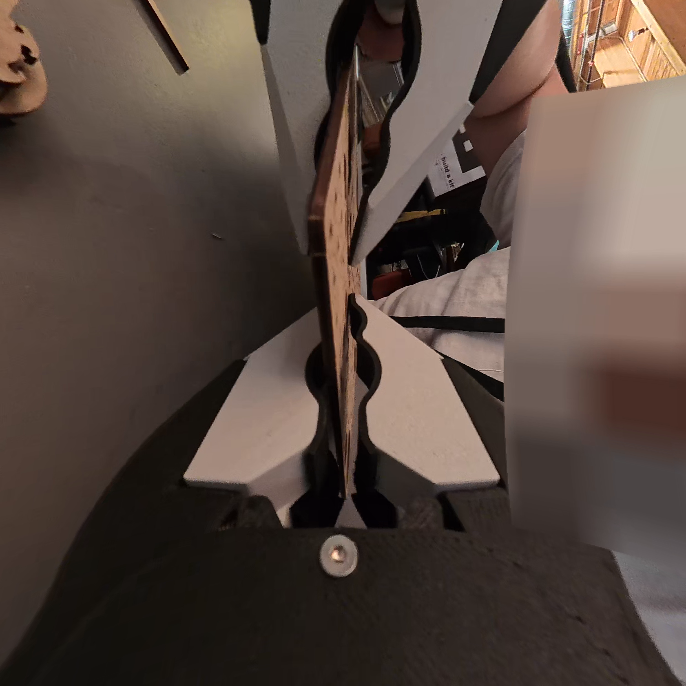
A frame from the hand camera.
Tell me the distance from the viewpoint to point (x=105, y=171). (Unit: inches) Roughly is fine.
4 inches.

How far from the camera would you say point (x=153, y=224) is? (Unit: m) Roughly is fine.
0.12 meters.

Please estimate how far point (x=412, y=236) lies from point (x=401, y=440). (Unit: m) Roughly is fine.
1.94 meters.

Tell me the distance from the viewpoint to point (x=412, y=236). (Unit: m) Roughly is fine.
1.86 meters.

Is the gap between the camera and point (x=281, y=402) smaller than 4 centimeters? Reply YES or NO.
NO.

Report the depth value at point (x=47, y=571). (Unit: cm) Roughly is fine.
8 centimeters.

